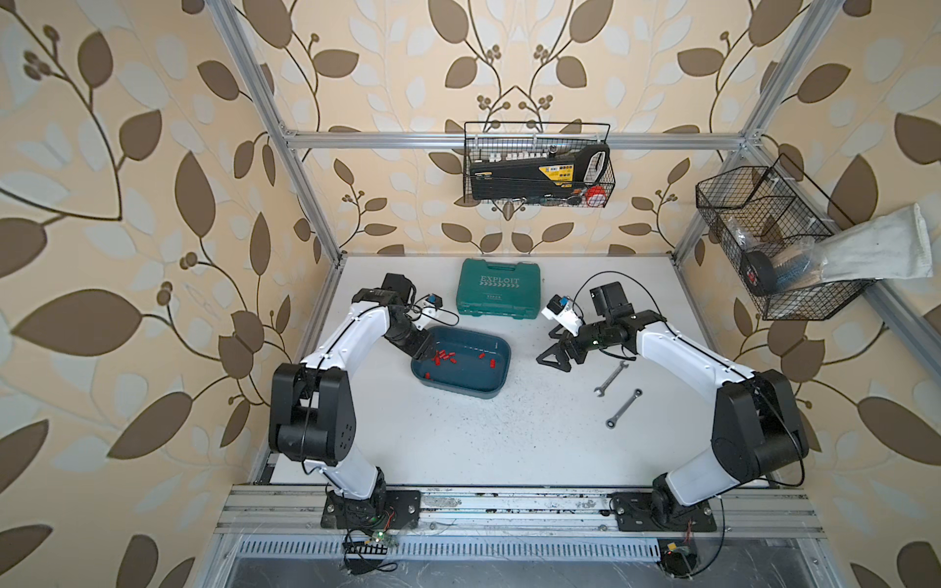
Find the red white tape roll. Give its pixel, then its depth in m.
(596, 194), 0.880 m
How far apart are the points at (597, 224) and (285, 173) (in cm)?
93.6
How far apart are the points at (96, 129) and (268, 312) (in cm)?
49.5
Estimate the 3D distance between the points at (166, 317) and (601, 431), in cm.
91.4
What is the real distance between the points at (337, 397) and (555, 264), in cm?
87.6
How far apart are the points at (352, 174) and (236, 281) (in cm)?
42.8
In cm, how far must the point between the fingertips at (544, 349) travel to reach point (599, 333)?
15.4
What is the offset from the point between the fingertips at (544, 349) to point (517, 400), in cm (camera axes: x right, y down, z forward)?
-5.8, 13.8, 5.5
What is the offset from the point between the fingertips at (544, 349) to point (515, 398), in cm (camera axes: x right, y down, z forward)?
-6.4, 13.4, 5.7
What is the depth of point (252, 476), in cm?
84.8
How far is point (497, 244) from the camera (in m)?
1.24
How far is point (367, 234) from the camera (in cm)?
121.2
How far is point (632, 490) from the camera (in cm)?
78.4
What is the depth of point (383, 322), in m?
0.63
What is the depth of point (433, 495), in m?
0.78
